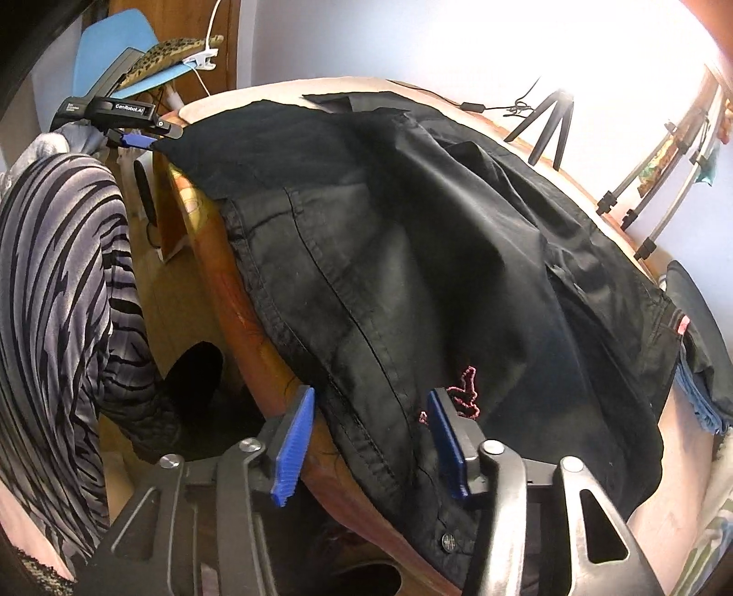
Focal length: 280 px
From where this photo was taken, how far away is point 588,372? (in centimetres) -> 15.3
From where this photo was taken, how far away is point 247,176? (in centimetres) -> 18.0
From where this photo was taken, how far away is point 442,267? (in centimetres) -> 15.5
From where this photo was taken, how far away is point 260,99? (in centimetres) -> 32.9
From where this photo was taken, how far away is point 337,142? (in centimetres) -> 23.5
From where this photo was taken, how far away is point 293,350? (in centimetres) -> 12.1
